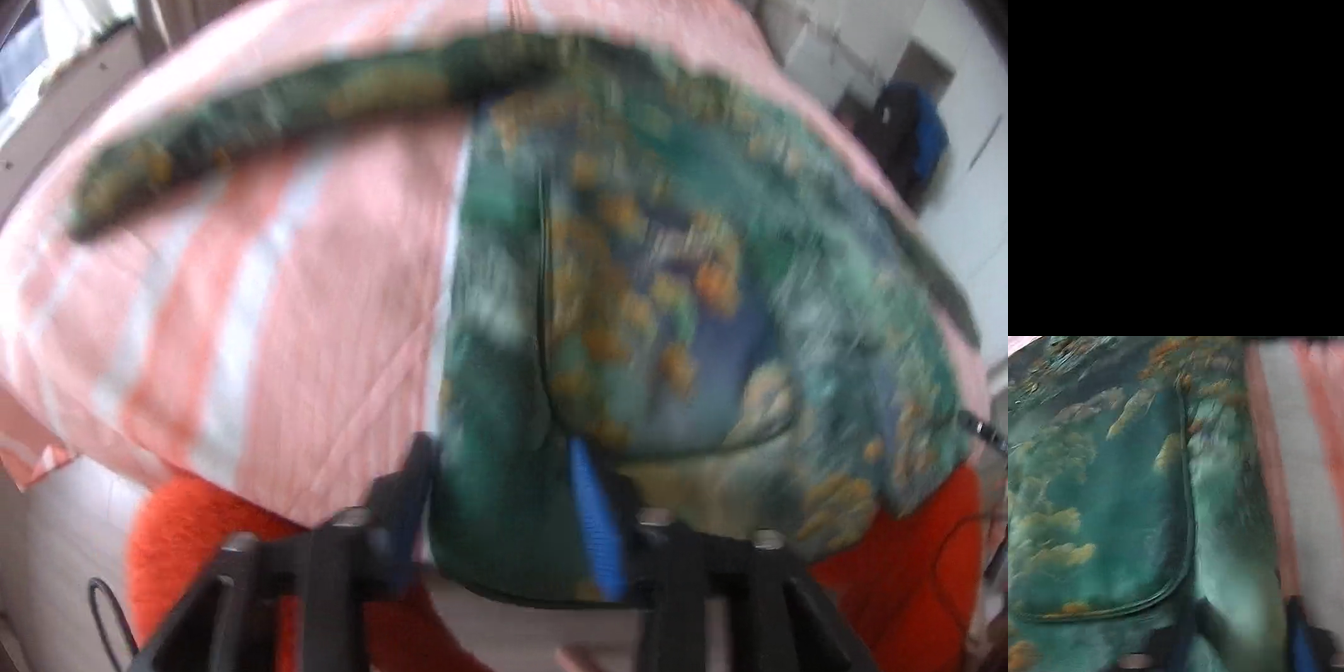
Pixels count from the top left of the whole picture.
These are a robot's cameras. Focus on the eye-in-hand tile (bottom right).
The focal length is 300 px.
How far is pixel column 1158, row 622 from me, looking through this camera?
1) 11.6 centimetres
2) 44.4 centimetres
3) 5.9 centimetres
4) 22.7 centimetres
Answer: 1) 11.6 centimetres
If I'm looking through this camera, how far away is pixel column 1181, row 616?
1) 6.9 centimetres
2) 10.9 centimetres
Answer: 2) 10.9 centimetres
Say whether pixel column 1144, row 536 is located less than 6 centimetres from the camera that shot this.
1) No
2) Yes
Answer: 1) No
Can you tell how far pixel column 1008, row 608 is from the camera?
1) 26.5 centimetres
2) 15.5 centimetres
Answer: 2) 15.5 centimetres
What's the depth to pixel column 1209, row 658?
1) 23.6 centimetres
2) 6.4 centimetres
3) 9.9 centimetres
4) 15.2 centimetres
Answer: 3) 9.9 centimetres
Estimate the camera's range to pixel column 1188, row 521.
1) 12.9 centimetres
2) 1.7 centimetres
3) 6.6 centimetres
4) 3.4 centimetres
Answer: 1) 12.9 centimetres
